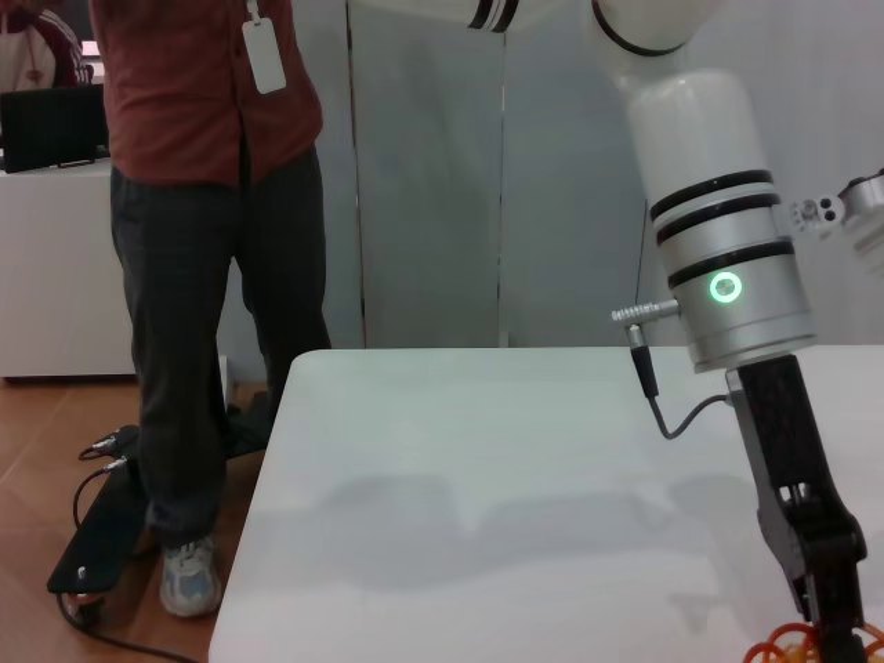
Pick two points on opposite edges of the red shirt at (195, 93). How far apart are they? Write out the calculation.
True span ≈ 30.1 cm
Endpoints: (105, 93), (314, 93)
Span in the image = 314 - 105 = 209 px
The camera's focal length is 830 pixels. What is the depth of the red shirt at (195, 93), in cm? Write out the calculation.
Depth = focal length · true span / span in the image = 830 · 30.1 / 209 = 119.5 cm
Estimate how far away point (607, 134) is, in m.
1.731
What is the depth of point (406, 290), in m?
1.858
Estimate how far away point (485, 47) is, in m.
1.632
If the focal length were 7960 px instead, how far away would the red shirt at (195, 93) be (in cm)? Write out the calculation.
Depth = focal length · true span / span in the image = 7960 · 30.1 / 209 = 1146.4 cm
